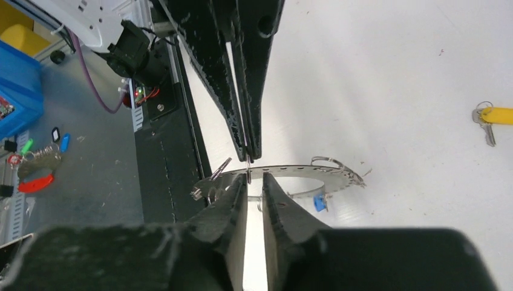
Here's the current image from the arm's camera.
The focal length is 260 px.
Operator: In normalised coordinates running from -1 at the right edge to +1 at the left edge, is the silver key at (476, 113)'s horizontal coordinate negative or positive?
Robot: Negative.
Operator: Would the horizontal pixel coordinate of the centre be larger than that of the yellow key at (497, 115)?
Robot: No.
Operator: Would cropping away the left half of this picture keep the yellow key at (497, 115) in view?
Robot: Yes.
